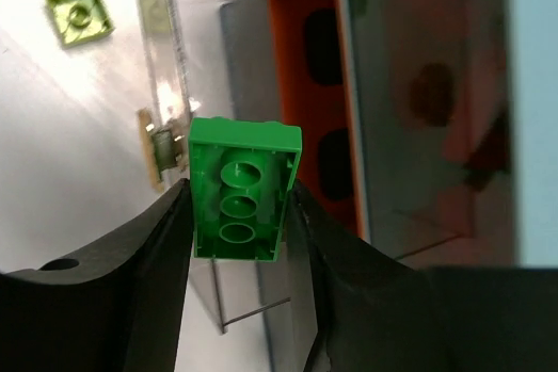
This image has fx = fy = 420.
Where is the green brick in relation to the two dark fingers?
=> It is held between the tips of the two dark fingers.
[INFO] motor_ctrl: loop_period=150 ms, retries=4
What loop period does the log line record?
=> The log line records a loop period of 150 ms.
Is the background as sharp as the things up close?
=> No, the background looks noticeably blurrier.
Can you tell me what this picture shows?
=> A close-up view of two dark gripper fingers holding a green toy brick, with a blurry pale surface and some orange and clear objects behind it.
